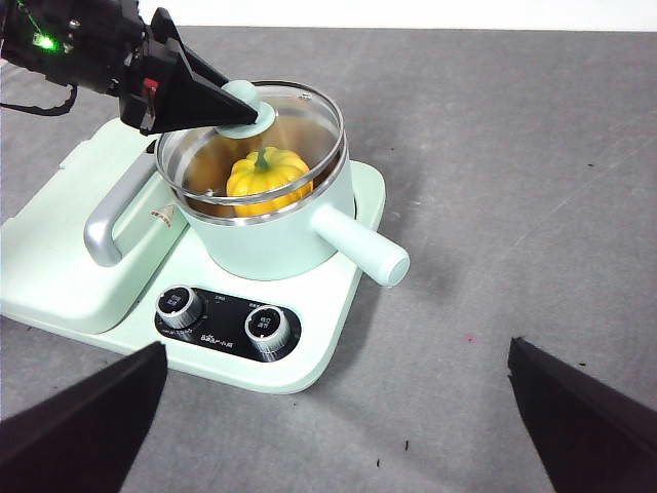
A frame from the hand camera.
The silver handle @ (99, 241) sideways from the fingers: how far? In metres, please. -> Should be 0.201 m to the left.
Project the fingertip-to-silver handle @ (99, 241) vector onto the approach axis: how long is it? In metres, please. -> That'd be 0.263 m.
